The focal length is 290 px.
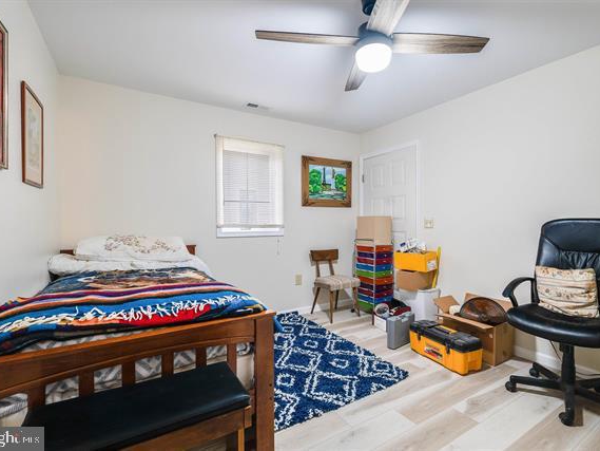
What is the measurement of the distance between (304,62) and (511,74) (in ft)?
5.84

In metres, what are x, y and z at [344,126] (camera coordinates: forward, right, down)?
(3.82, 0.59, -1.32)

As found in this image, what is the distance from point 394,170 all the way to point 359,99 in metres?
1.05

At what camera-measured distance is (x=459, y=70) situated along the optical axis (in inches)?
92.1

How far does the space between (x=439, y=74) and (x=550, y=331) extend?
2.07 m

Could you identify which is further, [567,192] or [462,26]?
[567,192]

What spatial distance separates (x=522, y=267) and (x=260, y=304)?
2.32m

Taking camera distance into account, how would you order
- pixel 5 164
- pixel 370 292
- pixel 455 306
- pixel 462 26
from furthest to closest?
1. pixel 370 292
2. pixel 455 306
3. pixel 462 26
4. pixel 5 164

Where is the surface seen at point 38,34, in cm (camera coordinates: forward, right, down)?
(195, -172, -126)

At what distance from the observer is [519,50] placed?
2050mm

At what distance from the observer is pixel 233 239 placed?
331cm

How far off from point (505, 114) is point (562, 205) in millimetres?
918

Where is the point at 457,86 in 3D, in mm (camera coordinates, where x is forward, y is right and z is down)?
(2622, 1457, -1289)

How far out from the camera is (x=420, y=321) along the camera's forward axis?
2.60 metres

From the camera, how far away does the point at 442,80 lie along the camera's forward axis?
2.52 meters

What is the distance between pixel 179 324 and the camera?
46.0 inches

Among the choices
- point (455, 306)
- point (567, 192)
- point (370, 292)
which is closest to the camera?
point (567, 192)

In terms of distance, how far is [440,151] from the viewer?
3.05m

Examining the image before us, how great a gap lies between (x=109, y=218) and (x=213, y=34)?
187 centimetres

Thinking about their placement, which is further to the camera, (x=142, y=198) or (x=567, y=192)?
(x=142, y=198)

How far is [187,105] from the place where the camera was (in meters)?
3.07

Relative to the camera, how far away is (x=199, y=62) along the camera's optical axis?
231 cm

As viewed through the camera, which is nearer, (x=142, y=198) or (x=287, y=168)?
(x=142, y=198)
